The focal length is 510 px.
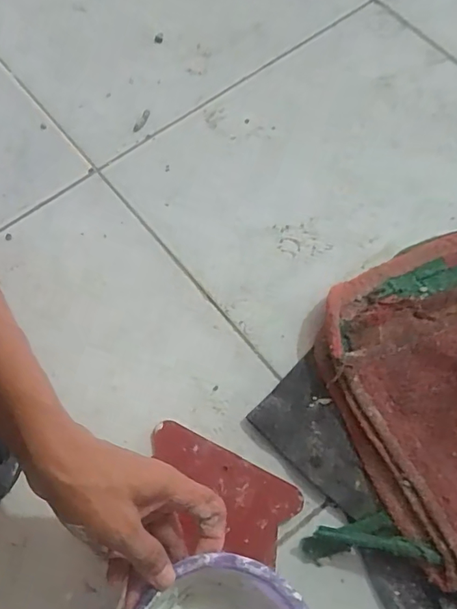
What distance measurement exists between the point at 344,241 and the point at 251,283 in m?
0.104

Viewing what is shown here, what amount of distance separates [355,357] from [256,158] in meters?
0.255

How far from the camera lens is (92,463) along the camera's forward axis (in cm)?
30.0

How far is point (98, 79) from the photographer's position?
619 mm

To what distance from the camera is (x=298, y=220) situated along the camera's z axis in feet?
1.783

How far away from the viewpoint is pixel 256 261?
52.4 centimetres

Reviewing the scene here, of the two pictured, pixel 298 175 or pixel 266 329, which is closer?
pixel 266 329

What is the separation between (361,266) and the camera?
52.4cm

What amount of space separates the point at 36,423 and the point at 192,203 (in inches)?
12.37

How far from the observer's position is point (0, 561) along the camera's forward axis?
1.233ft

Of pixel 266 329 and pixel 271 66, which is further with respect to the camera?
pixel 271 66

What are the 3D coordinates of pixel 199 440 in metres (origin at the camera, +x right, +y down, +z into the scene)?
(-0.025, 0.120, 0.432)

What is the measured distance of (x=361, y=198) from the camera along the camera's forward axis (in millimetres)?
565

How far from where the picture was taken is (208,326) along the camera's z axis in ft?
1.600

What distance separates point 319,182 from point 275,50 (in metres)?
0.186

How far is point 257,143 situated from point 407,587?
1.490 feet

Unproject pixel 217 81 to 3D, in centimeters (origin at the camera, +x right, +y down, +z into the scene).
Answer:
(-1.7, -24.1, 61.4)

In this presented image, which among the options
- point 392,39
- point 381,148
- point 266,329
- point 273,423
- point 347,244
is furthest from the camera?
point 392,39

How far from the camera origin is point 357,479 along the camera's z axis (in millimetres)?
422

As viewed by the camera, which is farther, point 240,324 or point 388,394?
point 240,324

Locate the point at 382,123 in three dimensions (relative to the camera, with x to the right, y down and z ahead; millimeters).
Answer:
(159, -186, 607)

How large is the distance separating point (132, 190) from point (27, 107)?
0.170 metres

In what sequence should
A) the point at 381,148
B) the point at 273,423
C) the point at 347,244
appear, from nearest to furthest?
1. the point at 273,423
2. the point at 347,244
3. the point at 381,148
